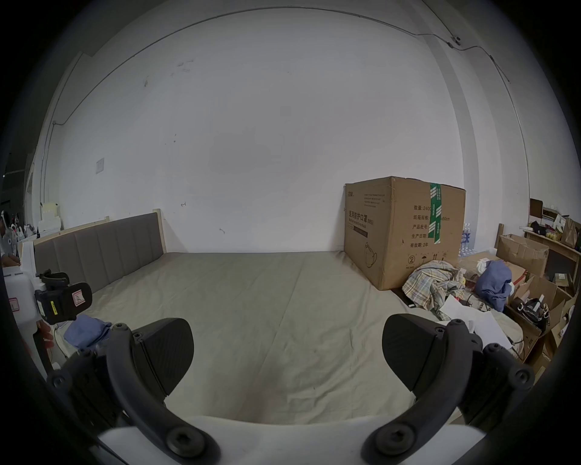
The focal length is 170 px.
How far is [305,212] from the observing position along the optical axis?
3.992 ft

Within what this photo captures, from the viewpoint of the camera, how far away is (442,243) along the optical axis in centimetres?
62.7

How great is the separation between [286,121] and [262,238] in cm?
87.6

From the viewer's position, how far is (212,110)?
103.5cm

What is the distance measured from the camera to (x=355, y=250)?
102.1 cm

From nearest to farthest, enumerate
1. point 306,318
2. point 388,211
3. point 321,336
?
point 321,336 → point 306,318 → point 388,211

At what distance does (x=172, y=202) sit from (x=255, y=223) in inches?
29.51

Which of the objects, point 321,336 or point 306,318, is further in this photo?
point 306,318

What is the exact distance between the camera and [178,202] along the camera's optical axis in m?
1.194

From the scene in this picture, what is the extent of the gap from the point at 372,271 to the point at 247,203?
0.924 meters

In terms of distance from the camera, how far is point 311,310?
0.580m

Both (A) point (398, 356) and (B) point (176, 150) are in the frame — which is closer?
(A) point (398, 356)

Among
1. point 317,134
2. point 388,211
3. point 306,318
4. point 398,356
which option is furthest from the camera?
point 317,134

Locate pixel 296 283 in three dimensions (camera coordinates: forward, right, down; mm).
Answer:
(789, 26, 236)

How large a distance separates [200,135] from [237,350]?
1.400 metres

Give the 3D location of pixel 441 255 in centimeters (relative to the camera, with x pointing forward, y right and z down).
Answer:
(64.0, 76.0, 11.3)

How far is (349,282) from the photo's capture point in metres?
0.776

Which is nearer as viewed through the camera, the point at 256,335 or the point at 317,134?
the point at 256,335

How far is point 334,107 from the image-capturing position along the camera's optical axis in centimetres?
102.7

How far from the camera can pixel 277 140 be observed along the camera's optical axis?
1.100 meters

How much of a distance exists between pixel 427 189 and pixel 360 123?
2.588 ft

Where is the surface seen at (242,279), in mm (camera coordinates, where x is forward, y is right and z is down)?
(824, -242, 232)

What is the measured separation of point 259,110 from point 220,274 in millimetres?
1147
